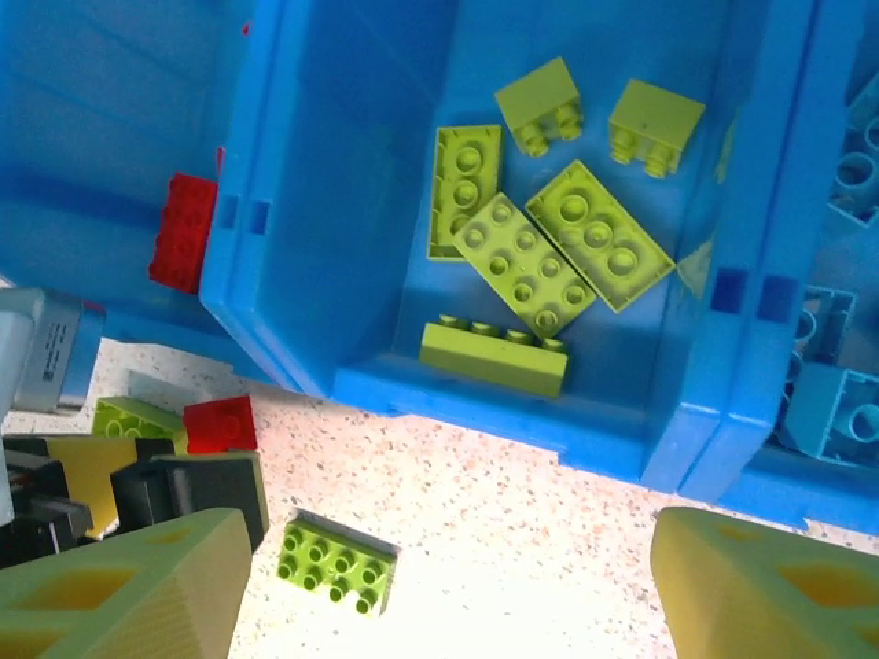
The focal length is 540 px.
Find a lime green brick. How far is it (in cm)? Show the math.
Location: (602, 240)
Endpoints: (549, 184), (646, 289)
Apparent size = sqrt((646 - 549)^2 + (289 - 184)^2) = 143 px
Physical size ≈ 6.4 cm
Distance from the camera = focal length * physical size / apparent size = 540 * 6.4 / 143 = 24.2 cm
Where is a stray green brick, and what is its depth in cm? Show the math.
Location: (456, 346)
Endpoints: (422, 339), (565, 371)
Apparent size = sqrt((565 - 422)^2 + (371 - 339)^2) = 147 px
Physical size ≈ 6.4 cm
Distance from the camera = focal length * physical size / apparent size = 540 * 6.4 / 147 = 23.5 cm
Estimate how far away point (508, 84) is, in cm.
26.1
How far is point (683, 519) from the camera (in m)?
0.083
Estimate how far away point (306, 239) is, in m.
0.199
